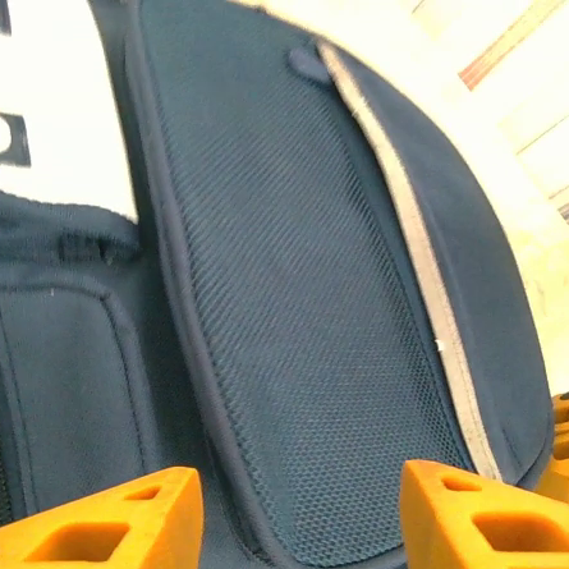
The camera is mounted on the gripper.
the bag at (307, 333) axial distance ahead of gripper - 78 millimeters
